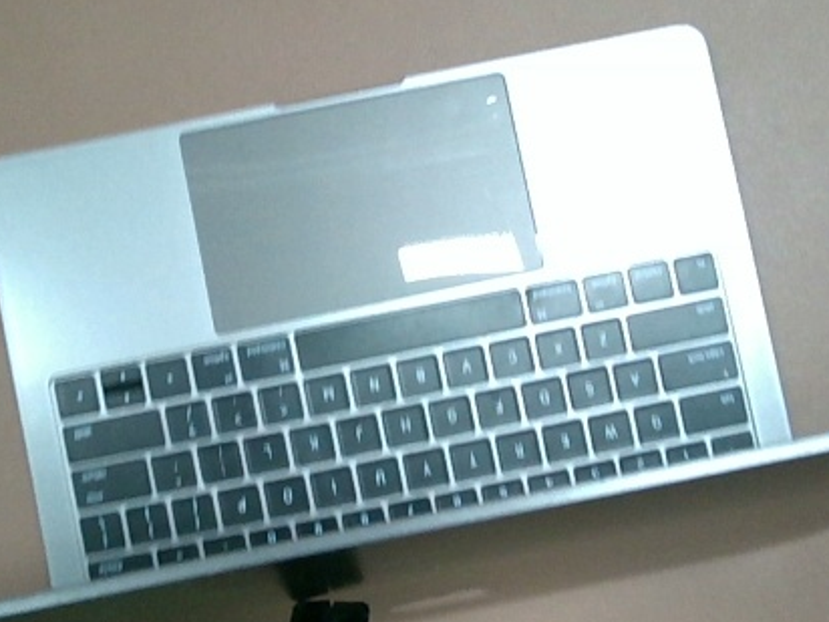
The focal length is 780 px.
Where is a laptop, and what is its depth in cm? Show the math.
Position in the image: (451, 296)
Edge pixels: (16, 384), (748, 240)
Span in the image = sqrt((748 - 16)^2 + (384 - 240)^2) = 746 px
Actual span: about 30.2 cm
Distance = focal length * actual span / span in the image = 780 * 30.2 / 746 = 31.6 cm
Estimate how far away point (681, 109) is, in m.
0.318
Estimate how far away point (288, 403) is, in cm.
31.2
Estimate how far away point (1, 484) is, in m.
0.319
